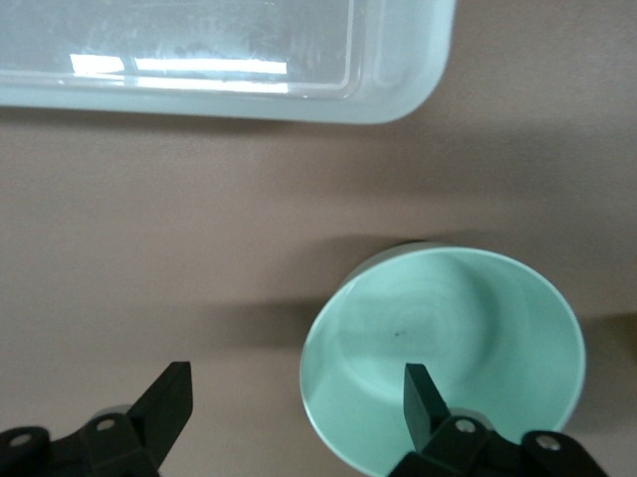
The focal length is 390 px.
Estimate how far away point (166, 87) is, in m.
0.174
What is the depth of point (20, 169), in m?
0.186
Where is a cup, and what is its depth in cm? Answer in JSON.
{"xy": [494, 332], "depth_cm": 20.2}
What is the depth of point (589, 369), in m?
0.213
